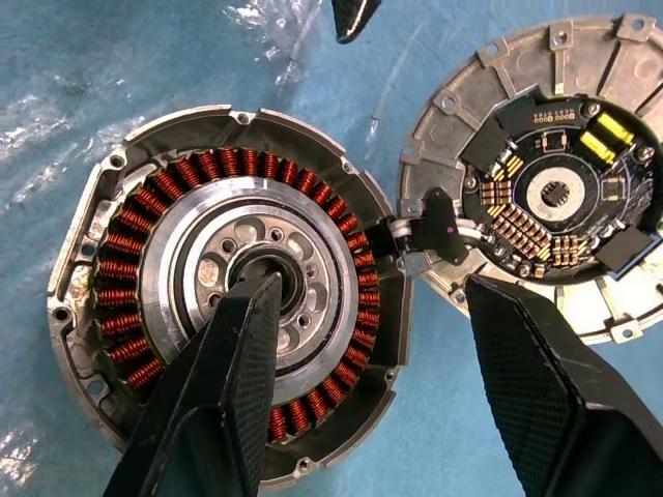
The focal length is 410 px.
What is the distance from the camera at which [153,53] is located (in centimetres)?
12.6

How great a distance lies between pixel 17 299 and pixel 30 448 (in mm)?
34

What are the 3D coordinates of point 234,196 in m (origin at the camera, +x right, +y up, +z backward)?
(-0.024, 0.014, -0.105)

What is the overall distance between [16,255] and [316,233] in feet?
0.244

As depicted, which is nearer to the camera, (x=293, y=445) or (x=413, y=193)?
(x=293, y=445)

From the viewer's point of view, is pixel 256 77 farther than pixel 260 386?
Yes

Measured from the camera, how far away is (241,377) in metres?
0.068

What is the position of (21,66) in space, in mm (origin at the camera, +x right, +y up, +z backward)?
(-79, 48, -105)

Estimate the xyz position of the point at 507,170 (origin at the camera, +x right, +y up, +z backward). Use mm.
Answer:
(52, 24, -119)

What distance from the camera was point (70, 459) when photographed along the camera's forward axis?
0.316ft

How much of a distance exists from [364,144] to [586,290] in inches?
3.78

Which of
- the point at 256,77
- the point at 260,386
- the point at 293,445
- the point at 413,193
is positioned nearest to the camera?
the point at 260,386

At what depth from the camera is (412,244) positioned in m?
0.124

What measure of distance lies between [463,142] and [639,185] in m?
0.050

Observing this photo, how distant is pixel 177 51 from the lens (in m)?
0.130

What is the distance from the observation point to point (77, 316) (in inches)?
3.43

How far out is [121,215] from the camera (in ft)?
0.302

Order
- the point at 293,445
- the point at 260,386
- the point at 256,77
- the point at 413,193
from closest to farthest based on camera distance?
1. the point at 260,386
2. the point at 293,445
3. the point at 413,193
4. the point at 256,77

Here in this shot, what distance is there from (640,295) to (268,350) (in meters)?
0.106

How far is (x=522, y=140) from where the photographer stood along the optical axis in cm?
11.7

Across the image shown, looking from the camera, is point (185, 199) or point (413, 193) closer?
point (185, 199)

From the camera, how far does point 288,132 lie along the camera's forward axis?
0.113m

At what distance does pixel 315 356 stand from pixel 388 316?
2.8 cm
